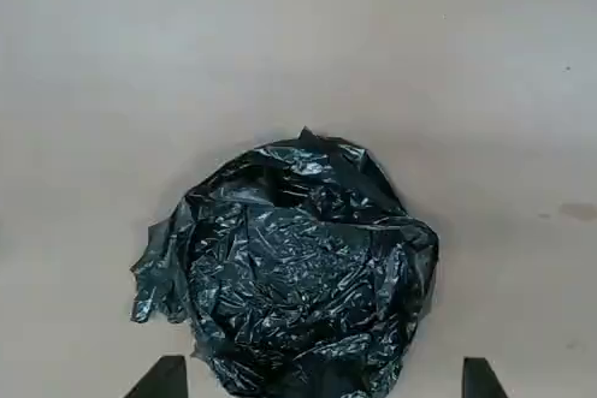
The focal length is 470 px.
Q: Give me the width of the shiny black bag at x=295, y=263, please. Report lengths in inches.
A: Roughly 13.4 in.
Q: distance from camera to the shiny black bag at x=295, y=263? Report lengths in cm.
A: Roughly 61.3 cm.
